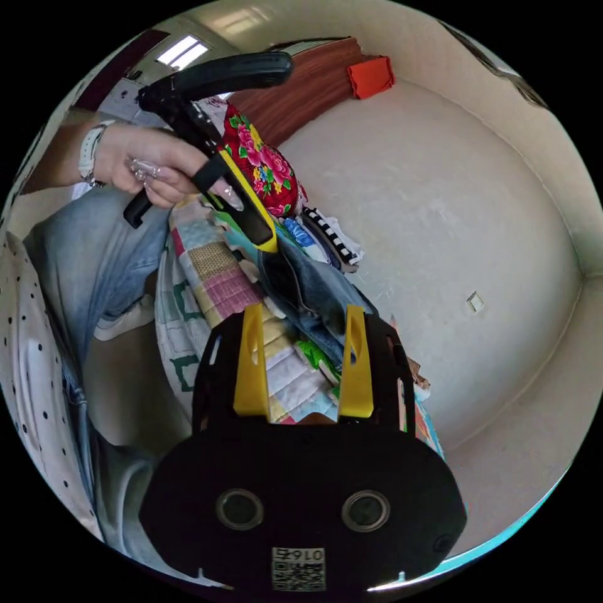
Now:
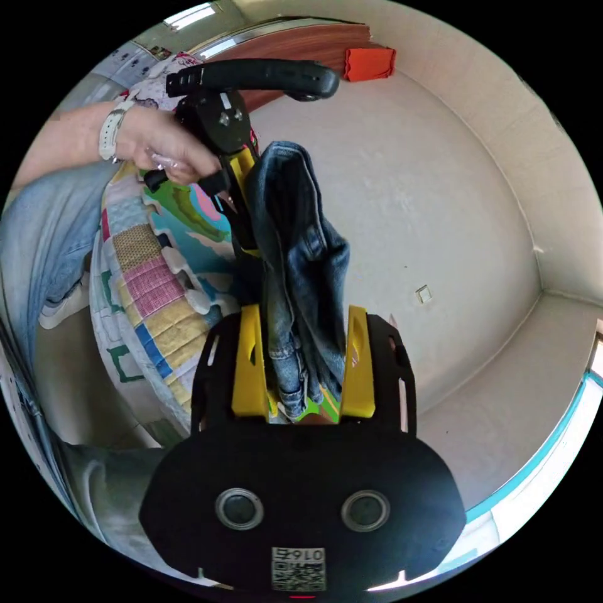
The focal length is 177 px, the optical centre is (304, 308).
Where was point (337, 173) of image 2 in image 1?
[373, 191]
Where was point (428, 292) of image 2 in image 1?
[479, 299]
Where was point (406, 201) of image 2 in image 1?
[442, 209]
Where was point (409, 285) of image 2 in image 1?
[460, 294]
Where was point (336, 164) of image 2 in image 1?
[371, 182]
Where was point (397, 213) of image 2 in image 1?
[437, 221]
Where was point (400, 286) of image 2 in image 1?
[451, 296]
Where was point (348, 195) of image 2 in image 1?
[388, 211]
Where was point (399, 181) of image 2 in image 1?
[431, 189]
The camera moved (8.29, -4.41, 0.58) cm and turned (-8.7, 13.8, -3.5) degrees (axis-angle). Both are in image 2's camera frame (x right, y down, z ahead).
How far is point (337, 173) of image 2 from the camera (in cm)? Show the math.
Same point in image 1: (373, 191)
Lens distortion: too large to triangulate
Depth by eye ≈ 118.8 cm
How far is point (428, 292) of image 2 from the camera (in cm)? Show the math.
Same point in image 1: (479, 299)
Lens distortion: too large to triangulate
Depth by eye ≈ 130.1 cm
